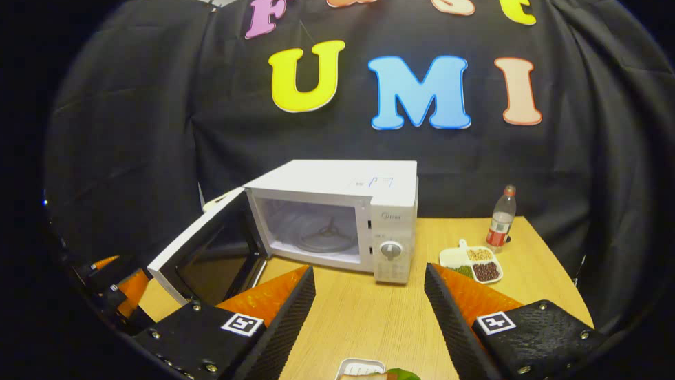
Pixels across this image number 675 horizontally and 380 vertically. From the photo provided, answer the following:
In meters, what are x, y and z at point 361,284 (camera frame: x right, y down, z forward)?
(0.050, 0.256, 0.480)

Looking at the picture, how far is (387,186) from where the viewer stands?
0.477 metres

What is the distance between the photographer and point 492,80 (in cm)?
52.6

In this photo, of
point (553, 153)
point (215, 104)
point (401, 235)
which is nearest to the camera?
point (401, 235)

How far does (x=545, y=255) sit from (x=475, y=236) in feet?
0.831

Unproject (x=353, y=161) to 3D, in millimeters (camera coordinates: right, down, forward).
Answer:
(53, -109, 737)

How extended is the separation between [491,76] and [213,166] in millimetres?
1309

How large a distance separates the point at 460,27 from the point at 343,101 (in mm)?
556

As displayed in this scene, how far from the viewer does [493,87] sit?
534 mm

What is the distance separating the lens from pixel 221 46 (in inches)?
30.16

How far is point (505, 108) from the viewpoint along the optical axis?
0.543 metres

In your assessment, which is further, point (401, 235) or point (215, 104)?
point (215, 104)

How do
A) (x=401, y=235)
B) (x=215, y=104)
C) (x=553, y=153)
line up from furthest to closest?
(x=215, y=104) > (x=553, y=153) > (x=401, y=235)

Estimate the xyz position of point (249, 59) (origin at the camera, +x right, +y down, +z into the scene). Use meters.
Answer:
(-0.414, -0.629, 0.754)

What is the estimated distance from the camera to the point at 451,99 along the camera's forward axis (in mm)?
604

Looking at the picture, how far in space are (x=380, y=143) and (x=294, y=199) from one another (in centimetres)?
40.2

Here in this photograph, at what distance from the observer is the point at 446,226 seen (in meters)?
0.676

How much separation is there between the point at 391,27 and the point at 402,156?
0.552 meters

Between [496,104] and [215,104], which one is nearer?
[496,104]

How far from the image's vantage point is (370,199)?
430mm

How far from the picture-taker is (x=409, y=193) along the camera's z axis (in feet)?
1.397

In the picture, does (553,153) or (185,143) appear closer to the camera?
(553,153)

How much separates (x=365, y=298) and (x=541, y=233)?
780mm
